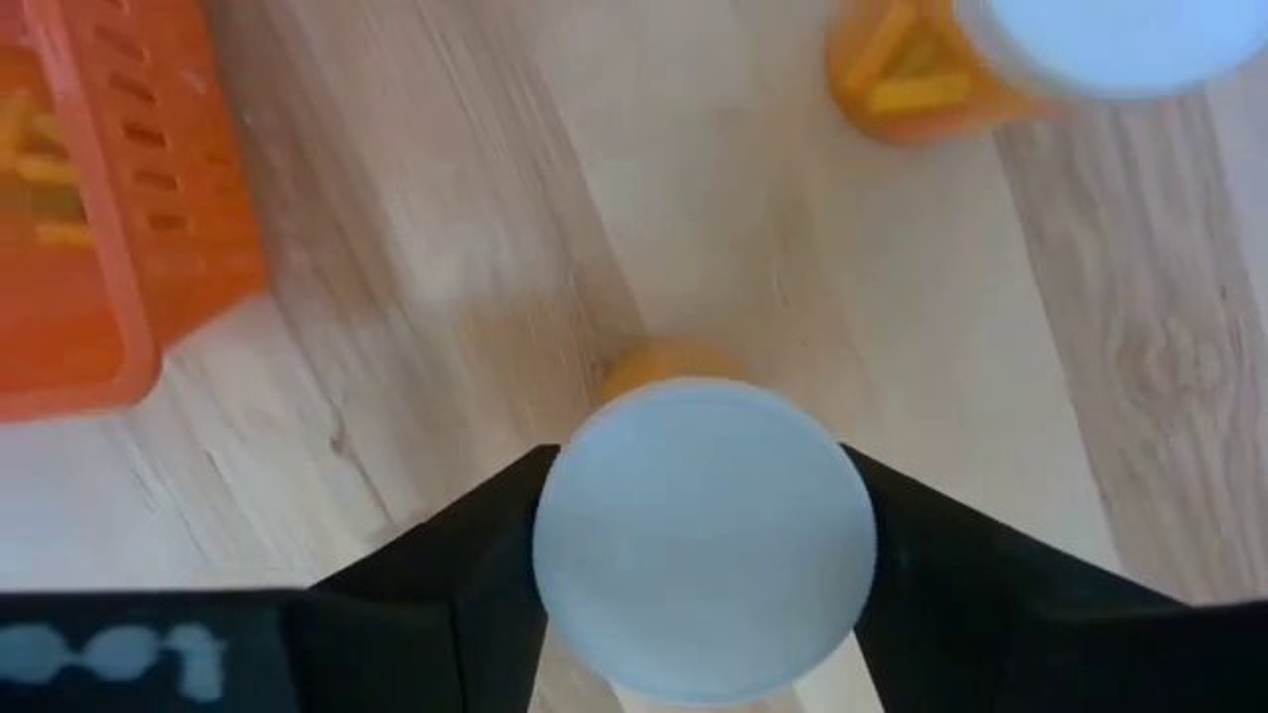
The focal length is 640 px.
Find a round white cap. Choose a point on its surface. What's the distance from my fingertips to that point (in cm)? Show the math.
Where the fingertips would meet: at (698, 475), depth: about 11.0 cm
Round white cap: at (706, 527), depth: about 8.5 cm
Forward = object depth - fingertip depth = 8.5 - 11.0 = -2.5 cm
Right of the fingertips: about -0.1 cm
Down from the fingertips: about 0.3 cm
Total distance = sqrt(forward^2 + right^2 + down^2) = sqrt((-2.5)^2 + (-0.1)^2 + 0.3^2) = 2.5 cm
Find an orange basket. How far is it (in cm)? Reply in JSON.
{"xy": [129, 230], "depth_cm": 9.1}
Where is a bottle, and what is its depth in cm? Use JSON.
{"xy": [948, 68], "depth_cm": 12.4}
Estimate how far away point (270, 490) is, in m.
0.15
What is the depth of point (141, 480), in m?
0.15
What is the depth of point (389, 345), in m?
0.15
